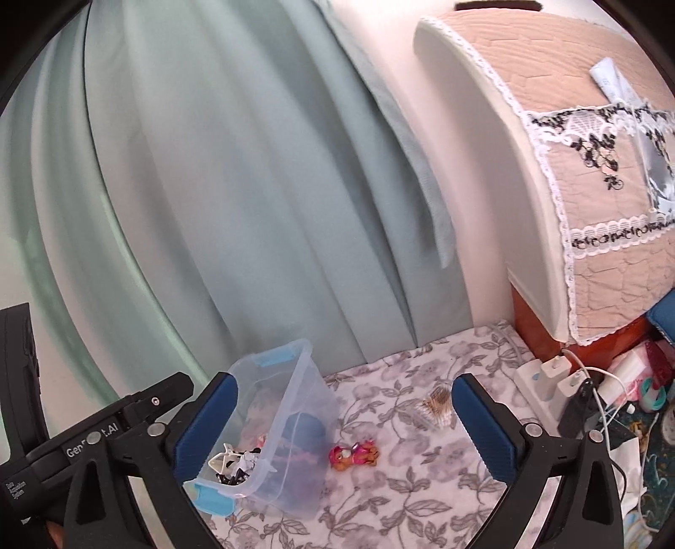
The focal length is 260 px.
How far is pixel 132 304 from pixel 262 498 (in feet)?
1.494

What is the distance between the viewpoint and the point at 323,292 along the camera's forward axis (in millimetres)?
489

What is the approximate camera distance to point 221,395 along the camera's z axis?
0.288 feet

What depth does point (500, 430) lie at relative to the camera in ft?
0.210

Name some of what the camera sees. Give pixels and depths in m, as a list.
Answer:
- power strip (544, 375): 0.242 m

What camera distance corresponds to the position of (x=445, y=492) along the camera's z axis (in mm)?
244

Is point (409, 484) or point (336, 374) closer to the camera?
point (409, 484)

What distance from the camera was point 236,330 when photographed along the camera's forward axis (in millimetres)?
521

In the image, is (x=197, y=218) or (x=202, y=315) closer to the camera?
(x=197, y=218)

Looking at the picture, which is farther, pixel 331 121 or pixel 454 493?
pixel 331 121

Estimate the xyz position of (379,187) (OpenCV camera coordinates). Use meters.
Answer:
(0.055, -0.159, 0.349)

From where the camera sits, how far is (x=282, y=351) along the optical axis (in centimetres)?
47.1

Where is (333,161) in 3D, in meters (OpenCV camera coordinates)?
(-0.013, -0.200, 0.346)

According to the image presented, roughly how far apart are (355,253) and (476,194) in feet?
0.786

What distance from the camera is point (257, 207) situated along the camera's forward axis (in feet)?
1.321

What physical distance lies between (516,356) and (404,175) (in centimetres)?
35.4

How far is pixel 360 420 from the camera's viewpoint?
434mm

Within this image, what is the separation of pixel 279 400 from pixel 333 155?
50.5 centimetres
